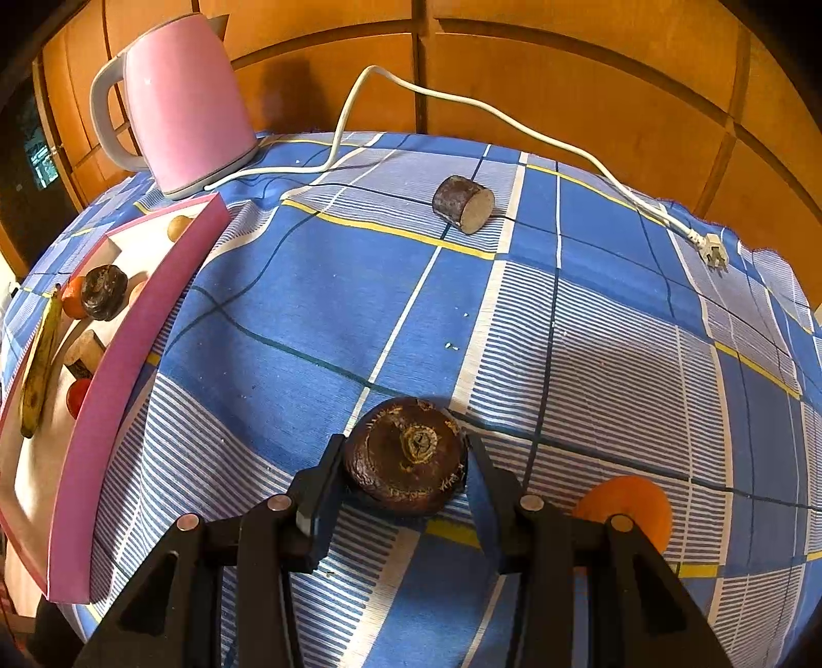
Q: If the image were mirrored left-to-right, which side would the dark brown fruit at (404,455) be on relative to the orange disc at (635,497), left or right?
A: right
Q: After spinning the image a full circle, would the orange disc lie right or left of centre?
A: right
